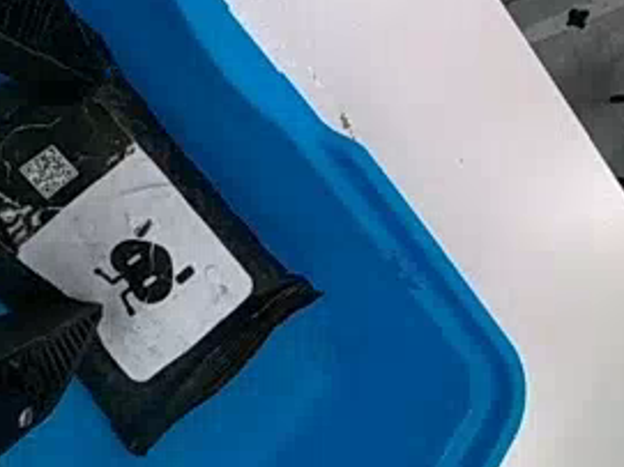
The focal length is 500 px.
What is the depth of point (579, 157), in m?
0.317
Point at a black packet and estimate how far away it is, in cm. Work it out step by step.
Location: (49, 180)
Endpoints: (12, 308), (180, 150)
Size in the image = √((180 − 12)² + (308 − 150)²) = 231 px
Physical size ≈ 8.0 cm
Depth = focal length × physical size ÷ size in the image = 500 × 8.0 ÷ 231 = 17.3 cm
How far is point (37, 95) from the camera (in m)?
0.163
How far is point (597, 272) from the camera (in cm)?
31.6
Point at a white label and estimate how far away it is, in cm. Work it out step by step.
Location: (130, 251)
Endpoints: (76, 199), (199, 340)
Size in the image = √((199 − 76)² + (340 − 199)²) = 187 px
Physical size ≈ 6.6 cm
Depth = focal length × physical size ÷ size in the image = 500 × 6.6 ÷ 187 = 17.6 cm
